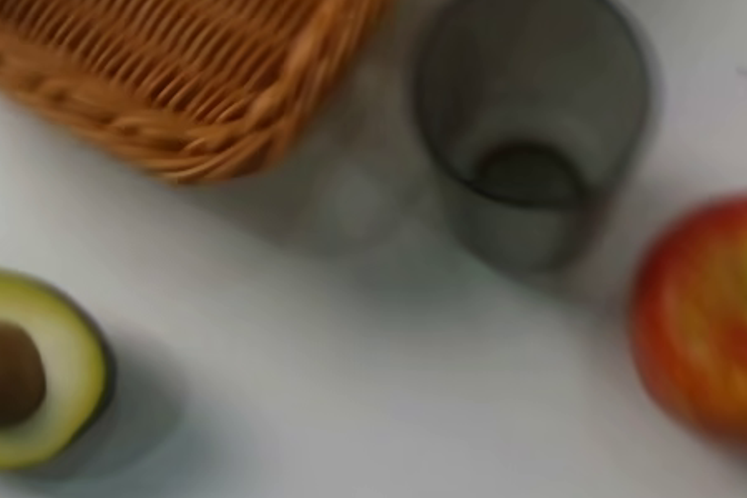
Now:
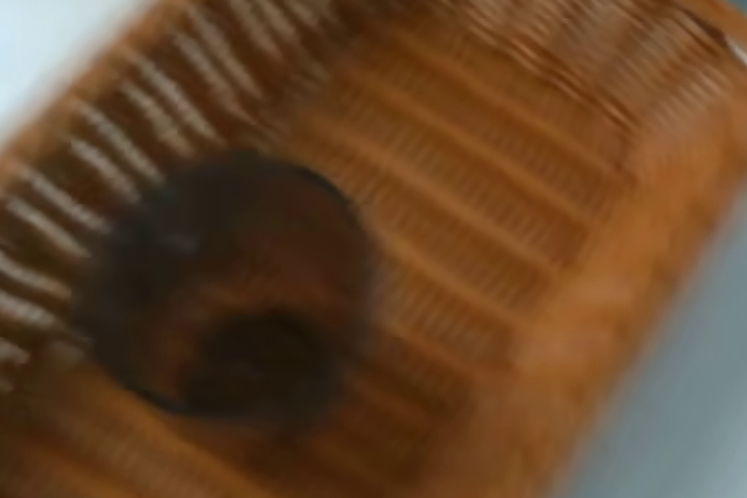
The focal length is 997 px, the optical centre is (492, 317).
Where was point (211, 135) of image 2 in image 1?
out of view
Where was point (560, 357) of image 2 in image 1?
out of view
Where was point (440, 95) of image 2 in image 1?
out of view
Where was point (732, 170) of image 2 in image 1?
out of view
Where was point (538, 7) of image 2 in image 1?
out of view
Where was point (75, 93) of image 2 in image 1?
out of view
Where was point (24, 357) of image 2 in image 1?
out of view
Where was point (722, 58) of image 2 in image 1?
out of view
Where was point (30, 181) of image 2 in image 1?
out of view
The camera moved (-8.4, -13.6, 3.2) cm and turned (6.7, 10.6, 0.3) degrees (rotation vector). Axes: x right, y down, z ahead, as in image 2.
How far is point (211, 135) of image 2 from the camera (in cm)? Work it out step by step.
Same point in image 1: out of view, so can't triangulate
Depth by eye: about 36.3 cm
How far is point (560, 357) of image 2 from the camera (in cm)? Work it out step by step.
Same point in image 1: out of view, so can't triangulate
Depth by eye: about 33.0 cm
